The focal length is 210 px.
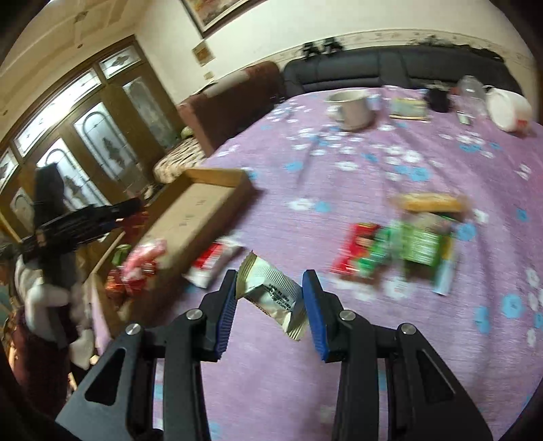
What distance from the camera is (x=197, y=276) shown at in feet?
0.720

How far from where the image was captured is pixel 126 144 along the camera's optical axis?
7.534ft

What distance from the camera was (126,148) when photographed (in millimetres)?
2323

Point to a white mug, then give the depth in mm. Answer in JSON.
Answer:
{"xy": [350, 109], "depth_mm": 299}

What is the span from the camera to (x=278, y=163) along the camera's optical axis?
342 mm

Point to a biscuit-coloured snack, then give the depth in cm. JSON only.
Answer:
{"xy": [431, 204], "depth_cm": 15.4}

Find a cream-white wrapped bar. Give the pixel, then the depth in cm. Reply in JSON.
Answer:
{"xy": [272, 293], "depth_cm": 11.4}

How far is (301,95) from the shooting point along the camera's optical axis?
0.607 metres

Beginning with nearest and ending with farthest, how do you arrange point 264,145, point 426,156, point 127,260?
point 426,156, point 127,260, point 264,145

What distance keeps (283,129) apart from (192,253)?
13.69 inches

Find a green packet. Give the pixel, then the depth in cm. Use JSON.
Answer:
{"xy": [421, 244], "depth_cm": 12.6}

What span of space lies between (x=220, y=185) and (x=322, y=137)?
206 millimetres

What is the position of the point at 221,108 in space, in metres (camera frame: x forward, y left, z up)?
(1.260, 0.334, 0.797)

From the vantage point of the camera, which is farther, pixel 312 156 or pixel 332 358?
pixel 312 156

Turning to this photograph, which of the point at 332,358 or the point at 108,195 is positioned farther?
the point at 108,195

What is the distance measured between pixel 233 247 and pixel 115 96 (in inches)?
128.94

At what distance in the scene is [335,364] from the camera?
12.3 centimetres

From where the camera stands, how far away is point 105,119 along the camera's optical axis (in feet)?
6.305

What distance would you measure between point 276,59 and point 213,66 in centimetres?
87.5

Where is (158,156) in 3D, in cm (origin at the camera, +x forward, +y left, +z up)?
(275.4, 169.1, 103.9)

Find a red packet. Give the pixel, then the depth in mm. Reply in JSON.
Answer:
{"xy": [356, 248], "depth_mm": 166}

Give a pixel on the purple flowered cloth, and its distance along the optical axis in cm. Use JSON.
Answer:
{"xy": [283, 384], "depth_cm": 12.5}

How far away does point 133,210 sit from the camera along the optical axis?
22.0 cm
